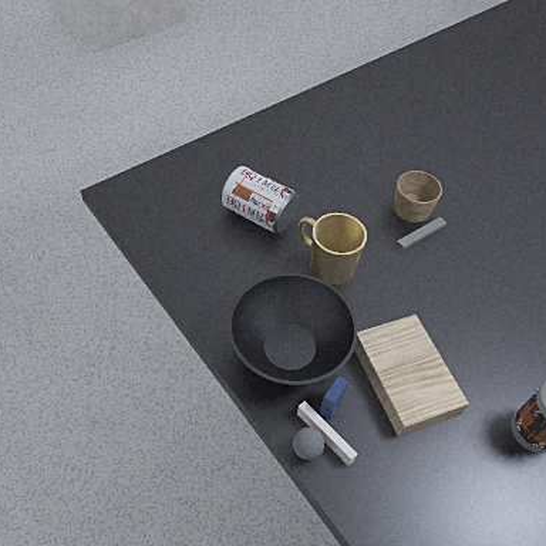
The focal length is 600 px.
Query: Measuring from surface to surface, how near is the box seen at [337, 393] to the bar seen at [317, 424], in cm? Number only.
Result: 1
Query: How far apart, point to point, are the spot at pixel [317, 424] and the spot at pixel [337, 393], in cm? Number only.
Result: 5
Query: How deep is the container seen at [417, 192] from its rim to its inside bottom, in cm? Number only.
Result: 5
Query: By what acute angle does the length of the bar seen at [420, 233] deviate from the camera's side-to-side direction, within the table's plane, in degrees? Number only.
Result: 35
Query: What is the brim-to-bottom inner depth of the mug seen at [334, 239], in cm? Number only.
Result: 8
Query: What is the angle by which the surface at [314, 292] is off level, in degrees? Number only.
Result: 57
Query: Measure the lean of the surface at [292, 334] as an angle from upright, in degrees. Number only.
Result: 90
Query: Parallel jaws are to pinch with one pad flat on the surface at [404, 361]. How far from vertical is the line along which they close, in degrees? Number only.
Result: 0
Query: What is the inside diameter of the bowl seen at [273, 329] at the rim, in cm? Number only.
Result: 17
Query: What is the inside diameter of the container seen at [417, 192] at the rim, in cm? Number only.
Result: 7
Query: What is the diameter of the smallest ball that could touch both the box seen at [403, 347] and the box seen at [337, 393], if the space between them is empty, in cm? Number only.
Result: 5
